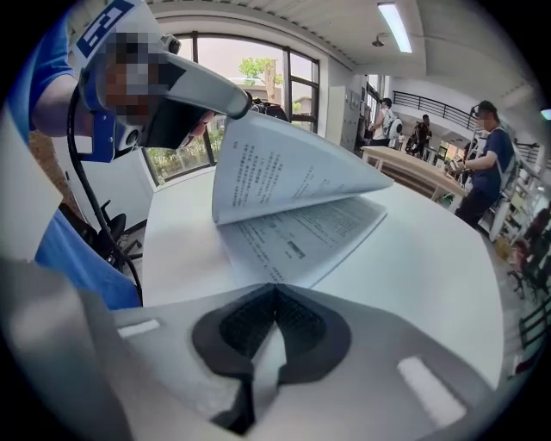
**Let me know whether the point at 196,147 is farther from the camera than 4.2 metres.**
no

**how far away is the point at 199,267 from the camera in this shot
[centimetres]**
14.2 centimetres

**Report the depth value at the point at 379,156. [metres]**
0.935 metres

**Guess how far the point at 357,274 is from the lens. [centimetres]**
12.8 centimetres

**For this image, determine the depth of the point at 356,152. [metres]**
3.368 metres

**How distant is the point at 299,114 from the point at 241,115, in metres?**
3.396 metres

